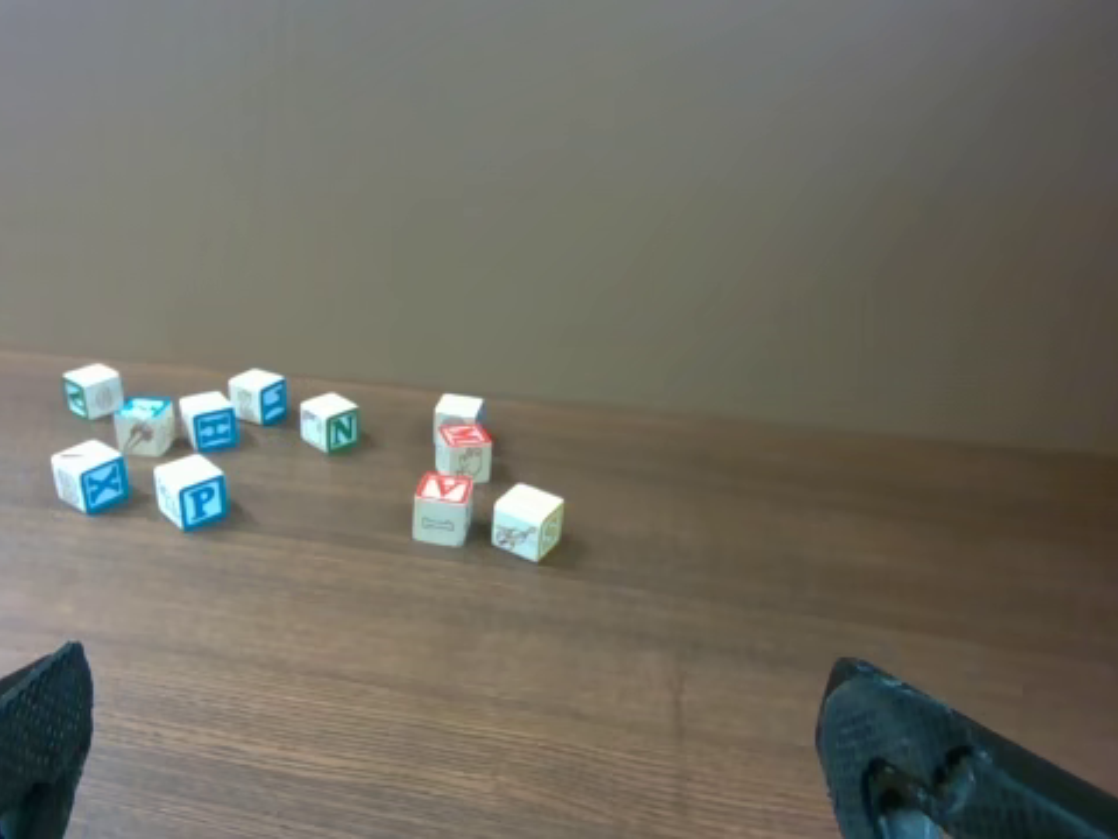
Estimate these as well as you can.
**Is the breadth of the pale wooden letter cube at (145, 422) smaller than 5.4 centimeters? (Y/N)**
Y

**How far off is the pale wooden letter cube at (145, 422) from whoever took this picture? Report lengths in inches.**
around 19.9 inches

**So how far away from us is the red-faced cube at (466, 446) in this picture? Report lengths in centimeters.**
around 49.1 centimeters

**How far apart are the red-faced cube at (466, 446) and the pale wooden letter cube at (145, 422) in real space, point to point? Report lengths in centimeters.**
around 21.6 centimeters

